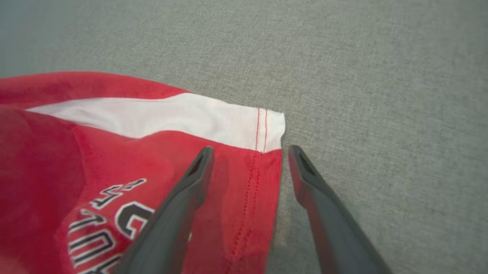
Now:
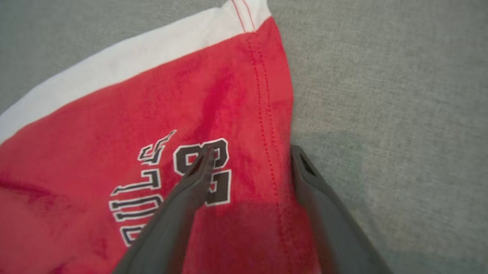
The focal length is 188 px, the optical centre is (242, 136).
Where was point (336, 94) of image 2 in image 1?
[325, 21]
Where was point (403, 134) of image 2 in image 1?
[370, 37]
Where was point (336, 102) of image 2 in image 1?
[325, 25]
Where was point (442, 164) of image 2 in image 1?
[399, 50]
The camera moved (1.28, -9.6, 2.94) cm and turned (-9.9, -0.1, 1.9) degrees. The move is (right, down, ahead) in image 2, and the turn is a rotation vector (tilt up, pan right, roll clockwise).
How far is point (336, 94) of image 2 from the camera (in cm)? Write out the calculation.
Match in image 1: (325, 21)
Lens distortion: small
Corrected for the turn = (325, 21) rotated by (9.9, 0.1, -1.9) degrees = (332, -33)
Disparity in y = -33 - 94 = -127 px
Pixels from centre = -33 - 136 = -169 px
Depth = (focal length * move down - pixels from centre * move ahead) / disparity = (188 * (-9.6) - (-169) * 2.94) / (-127) = (-1804.8 - (-496.86)) / (-127) = -1307.94 / (-127) = 10.3 cm
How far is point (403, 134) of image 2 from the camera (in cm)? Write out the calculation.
Match in image 1: (370, 37)
Lens distortion: small
Corrected for the turn = (370, 37) rotated by (9.9, 0.1, -1.9) degrees = (382, -14)
Disparity in y = -14 - 134 = -148 px
Pixels from centre = -14 - 136 = -150 px
Depth = (focal length * move down - pixels from centre * move ahead) / disparity = (188 * (-9.6) - (-150) * 2.94) / (-148) = (-1804.8 - (-441)) / (-148) = -1363.8 / (-148) = 9.2 cm
